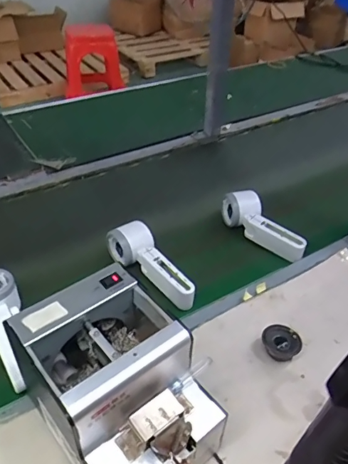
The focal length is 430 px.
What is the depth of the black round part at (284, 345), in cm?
54.6
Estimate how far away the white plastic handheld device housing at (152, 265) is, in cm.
62.4
